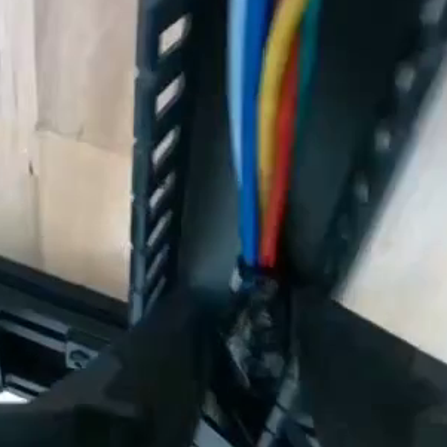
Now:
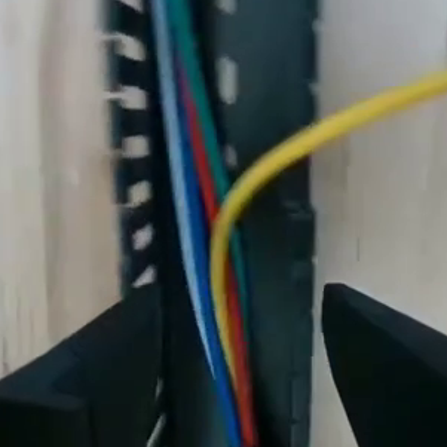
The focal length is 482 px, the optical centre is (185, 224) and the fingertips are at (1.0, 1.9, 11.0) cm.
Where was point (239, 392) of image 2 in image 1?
[267, 211]
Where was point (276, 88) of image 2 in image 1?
out of view
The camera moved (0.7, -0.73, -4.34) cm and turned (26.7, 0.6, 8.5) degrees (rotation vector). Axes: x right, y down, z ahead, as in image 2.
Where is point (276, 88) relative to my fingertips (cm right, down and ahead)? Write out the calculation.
Same point in image 1: out of view, so can't triangulate
Estimated depth ≈ 14.5 cm
Right of the camera = (x − centre x) × depth ÷ focal length = (276 − 185) × 14.5 ÷ 482 = 2.7 cm
Down from the camera = (y − centre y) × depth ÷ focal length = (88 − 224) × 14.5 ÷ 482 = -4.1 cm
Offset = (right, down, depth) − fingertips = (2.7, -4.1, 14.5) − (1.0, 1.9, 11.0) = (1.7, -6.0, 3.5) cm
Between the fingers? no
